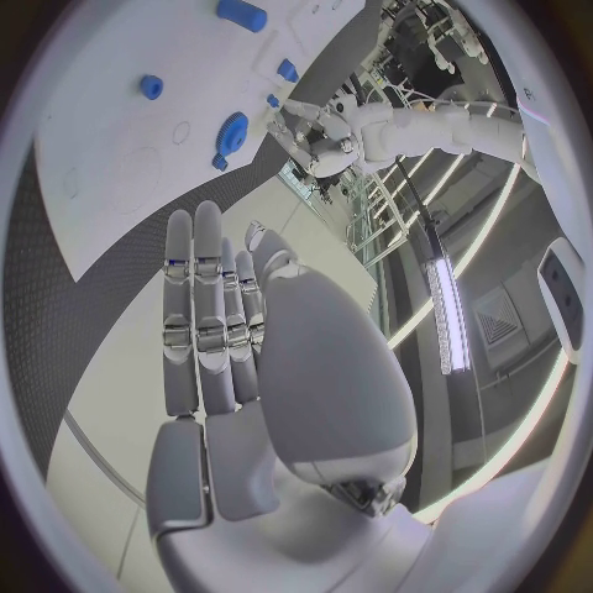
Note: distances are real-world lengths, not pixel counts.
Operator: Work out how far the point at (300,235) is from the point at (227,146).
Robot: ~0.992 m.
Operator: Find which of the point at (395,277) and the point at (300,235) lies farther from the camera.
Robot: The point at (395,277).
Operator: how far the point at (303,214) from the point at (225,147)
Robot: ~1.038 m.
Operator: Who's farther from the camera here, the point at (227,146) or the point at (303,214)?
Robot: The point at (303,214).
